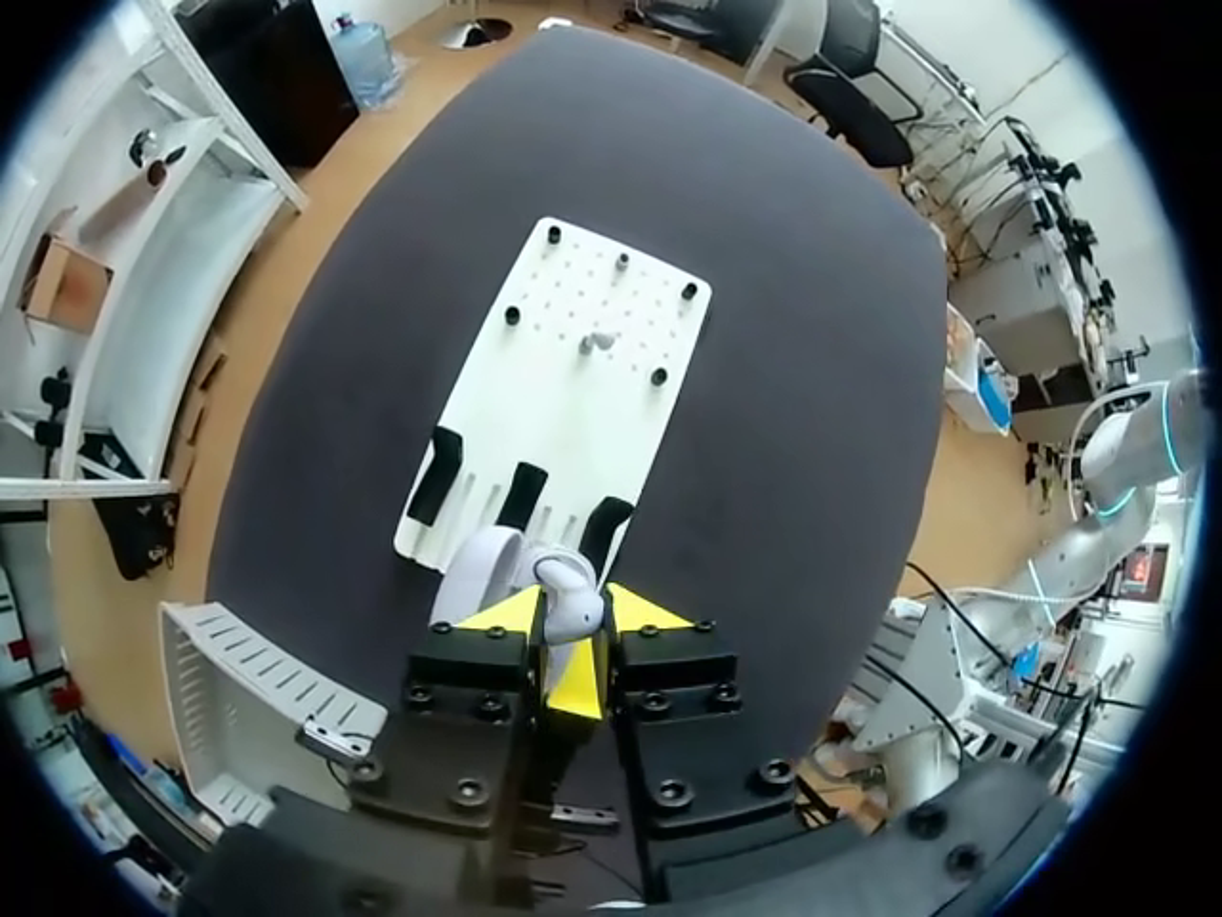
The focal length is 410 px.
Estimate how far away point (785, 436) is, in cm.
32.4
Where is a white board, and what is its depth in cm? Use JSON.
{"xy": [548, 405], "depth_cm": 29.8}
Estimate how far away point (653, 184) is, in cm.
32.8
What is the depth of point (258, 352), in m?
0.95
